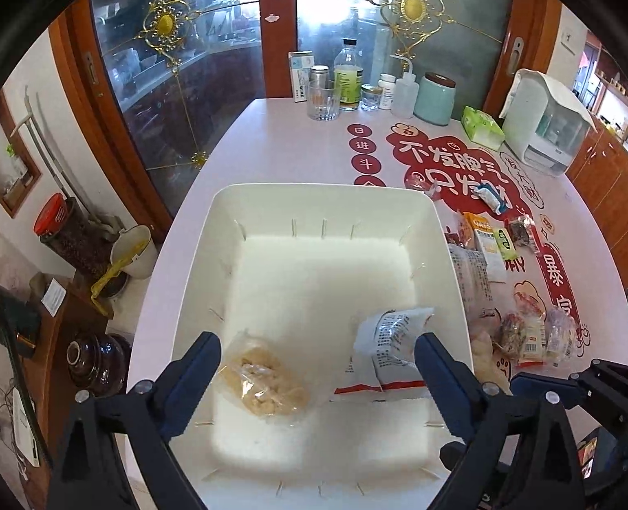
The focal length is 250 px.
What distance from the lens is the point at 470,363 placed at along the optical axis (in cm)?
16.0

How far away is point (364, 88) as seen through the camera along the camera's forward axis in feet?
1.75

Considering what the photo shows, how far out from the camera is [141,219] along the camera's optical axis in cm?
106.2

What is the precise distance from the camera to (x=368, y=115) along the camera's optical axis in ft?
1.84

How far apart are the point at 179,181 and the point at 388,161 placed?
92.0 centimetres

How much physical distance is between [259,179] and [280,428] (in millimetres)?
365

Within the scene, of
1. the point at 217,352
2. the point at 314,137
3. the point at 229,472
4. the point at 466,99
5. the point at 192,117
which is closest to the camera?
the point at 217,352

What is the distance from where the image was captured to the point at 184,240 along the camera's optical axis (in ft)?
1.09

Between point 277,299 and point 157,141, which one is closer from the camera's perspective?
point 277,299

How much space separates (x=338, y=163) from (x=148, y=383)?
1.422 ft

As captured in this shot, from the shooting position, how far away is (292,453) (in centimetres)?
18.9

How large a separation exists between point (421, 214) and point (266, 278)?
201mm

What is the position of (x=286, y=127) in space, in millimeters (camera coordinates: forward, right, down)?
(512, -62, -289)

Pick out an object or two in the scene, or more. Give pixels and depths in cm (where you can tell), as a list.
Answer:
- teal jar (437,98): 50.2 cm
- white bin (219,251): 26.5 cm
- pink table (276,141): 47.5 cm
- glass (323,100)

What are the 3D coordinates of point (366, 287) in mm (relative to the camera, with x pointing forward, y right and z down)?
(292, 63, 39)

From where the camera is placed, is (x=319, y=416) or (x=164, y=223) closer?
(x=319, y=416)

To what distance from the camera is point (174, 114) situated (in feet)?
2.28

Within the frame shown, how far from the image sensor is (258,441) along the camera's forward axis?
0.19 m
